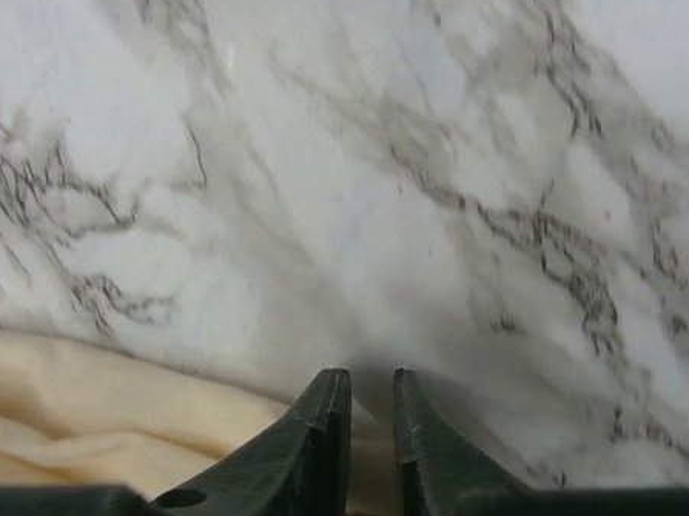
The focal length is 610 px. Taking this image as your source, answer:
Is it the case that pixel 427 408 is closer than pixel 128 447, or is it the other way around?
pixel 427 408

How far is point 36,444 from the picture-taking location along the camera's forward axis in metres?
0.19

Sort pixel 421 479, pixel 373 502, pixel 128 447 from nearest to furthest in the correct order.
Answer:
pixel 421 479 → pixel 373 502 → pixel 128 447

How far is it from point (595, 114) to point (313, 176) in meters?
0.06

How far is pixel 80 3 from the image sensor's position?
0.16 m

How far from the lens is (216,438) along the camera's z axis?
17.1cm

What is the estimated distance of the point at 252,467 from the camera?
0.277ft

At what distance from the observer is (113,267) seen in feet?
0.58

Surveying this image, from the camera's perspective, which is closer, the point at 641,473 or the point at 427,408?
the point at 427,408

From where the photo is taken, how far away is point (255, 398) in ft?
0.55

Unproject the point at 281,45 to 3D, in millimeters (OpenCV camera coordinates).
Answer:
(-14, -48, 143)

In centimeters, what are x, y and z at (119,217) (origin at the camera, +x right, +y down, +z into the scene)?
(-6.1, -1.1, 17.3)

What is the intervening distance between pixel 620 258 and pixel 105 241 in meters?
0.14

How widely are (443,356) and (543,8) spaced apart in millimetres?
79

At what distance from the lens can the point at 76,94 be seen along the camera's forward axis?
169mm

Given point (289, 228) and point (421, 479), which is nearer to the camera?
point (421, 479)

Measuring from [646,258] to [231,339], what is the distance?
4.21 inches

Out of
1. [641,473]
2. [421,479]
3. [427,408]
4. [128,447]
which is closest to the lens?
[421,479]

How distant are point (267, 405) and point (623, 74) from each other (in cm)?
11.8

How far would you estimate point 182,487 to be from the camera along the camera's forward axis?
7.6 cm

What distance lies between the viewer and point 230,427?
0.17 metres

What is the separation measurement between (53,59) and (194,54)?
0.144 feet

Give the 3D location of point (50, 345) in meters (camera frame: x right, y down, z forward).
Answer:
(-0.090, 0.027, 0.191)
